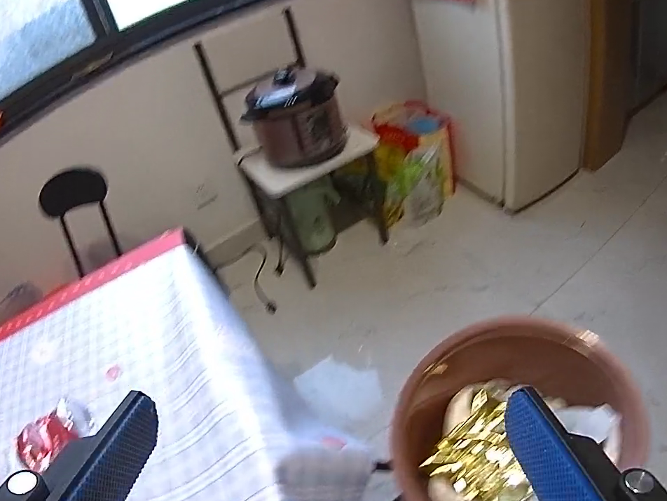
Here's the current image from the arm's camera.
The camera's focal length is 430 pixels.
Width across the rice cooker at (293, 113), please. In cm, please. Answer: 25.5 cm or so.
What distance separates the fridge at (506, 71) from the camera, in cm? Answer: It's roughly 115.9 cm from the lens.
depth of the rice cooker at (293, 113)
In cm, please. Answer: 113.1 cm or so.
